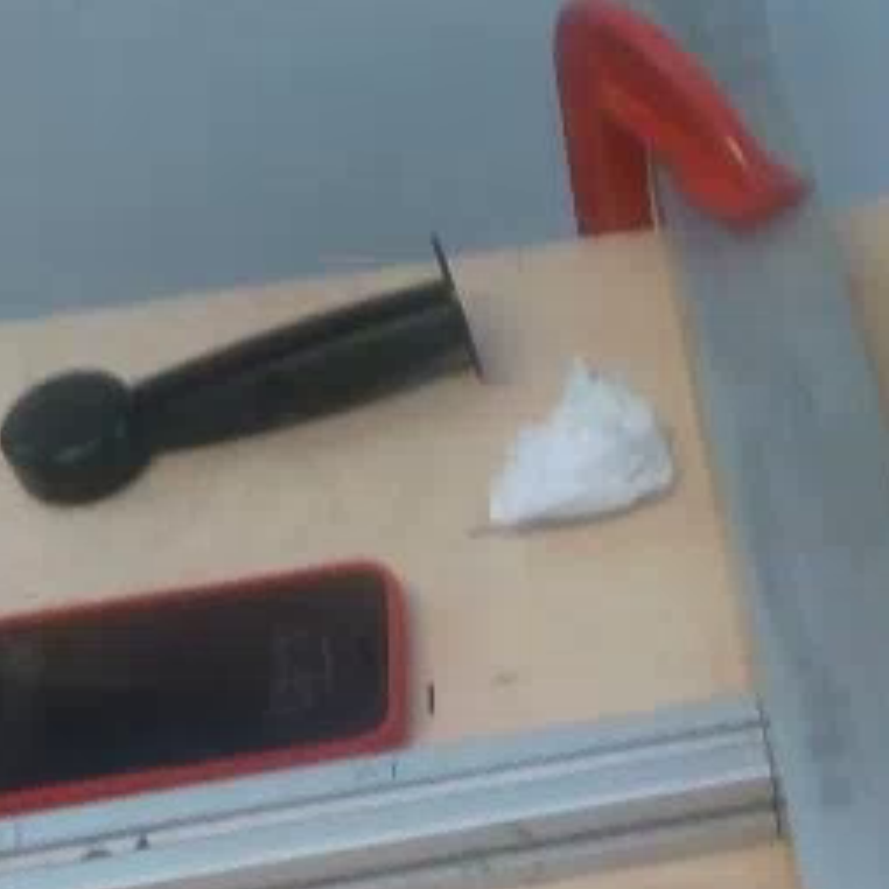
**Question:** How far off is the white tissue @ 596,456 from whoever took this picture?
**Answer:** About 25.7 inches

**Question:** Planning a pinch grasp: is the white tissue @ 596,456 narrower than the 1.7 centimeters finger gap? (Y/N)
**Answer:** N

